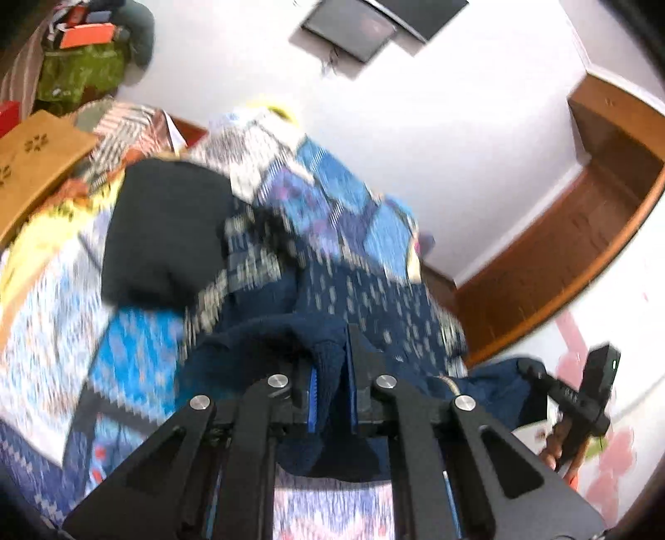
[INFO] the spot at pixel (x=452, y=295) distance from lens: 2.33 meters
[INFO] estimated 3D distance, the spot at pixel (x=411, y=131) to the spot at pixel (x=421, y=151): 0.16 meters
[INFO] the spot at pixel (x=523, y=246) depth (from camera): 1.81 meters
